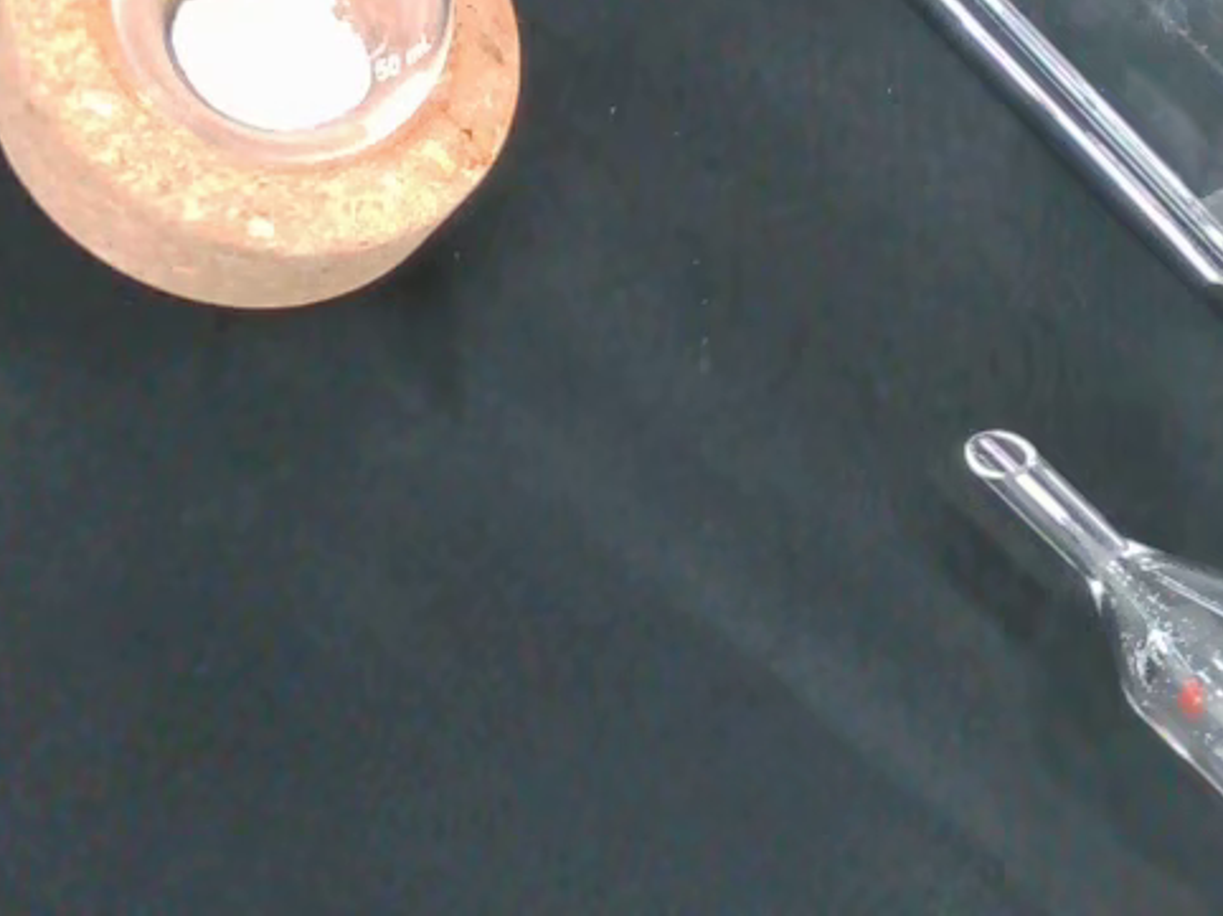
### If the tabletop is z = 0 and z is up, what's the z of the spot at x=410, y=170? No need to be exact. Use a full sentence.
Relative to the tabletop, the height of the spot at x=410, y=170 is 3 cm.

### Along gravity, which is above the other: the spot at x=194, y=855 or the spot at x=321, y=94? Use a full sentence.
Of the spot at x=194, y=855 and the spot at x=321, y=94, the spot at x=321, y=94 is higher.

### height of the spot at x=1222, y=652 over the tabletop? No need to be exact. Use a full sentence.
Relative to the tabletop, the height of the spot at x=1222, y=652 is 2 cm.

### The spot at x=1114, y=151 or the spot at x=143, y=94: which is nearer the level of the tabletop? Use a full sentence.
The one that's lower is the spot at x=1114, y=151.

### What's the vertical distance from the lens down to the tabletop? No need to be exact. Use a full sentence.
The camera is 24 cm above the tabletop.

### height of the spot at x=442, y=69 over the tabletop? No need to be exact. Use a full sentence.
Relative to the tabletop, the height of the spot at x=442, y=69 is 3 cm.

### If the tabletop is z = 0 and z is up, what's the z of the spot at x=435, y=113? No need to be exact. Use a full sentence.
The spot at x=435, y=113 is 3 cm above the tabletop.

